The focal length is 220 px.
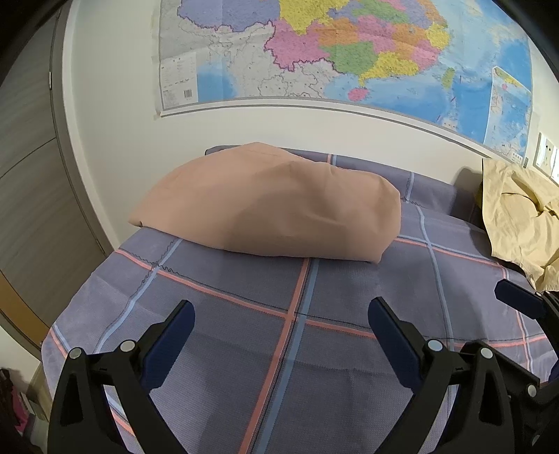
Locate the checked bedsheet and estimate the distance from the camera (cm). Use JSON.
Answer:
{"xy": [245, 367], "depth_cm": 14.6}

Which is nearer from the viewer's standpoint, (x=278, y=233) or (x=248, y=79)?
(x=278, y=233)

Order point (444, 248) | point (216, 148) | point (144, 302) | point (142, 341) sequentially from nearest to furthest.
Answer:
1. point (142, 341)
2. point (144, 302)
3. point (444, 248)
4. point (216, 148)

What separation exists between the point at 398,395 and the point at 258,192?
0.26 metres

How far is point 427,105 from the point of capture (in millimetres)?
263

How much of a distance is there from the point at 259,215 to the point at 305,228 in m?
0.06

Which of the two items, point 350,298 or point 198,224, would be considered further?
point 198,224

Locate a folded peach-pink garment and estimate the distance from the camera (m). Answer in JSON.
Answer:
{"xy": [273, 206], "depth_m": 0.246}

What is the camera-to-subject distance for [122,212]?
86.1 centimetres

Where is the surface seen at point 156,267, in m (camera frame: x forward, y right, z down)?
(0.221, -0.143, 0.034)

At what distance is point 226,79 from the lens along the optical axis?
0.37 meters

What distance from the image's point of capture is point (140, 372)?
53 millimetres

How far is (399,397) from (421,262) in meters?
0.17

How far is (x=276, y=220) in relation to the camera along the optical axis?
23.6 centimetres

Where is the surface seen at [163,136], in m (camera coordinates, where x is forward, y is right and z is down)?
(0.522, -0.346, -0.306)

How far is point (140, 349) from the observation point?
0.06 metres

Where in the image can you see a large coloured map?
[349, 52]

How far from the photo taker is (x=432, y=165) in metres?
0.33

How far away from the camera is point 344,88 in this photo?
1.009ft

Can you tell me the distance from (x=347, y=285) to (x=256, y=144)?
0.32 metres
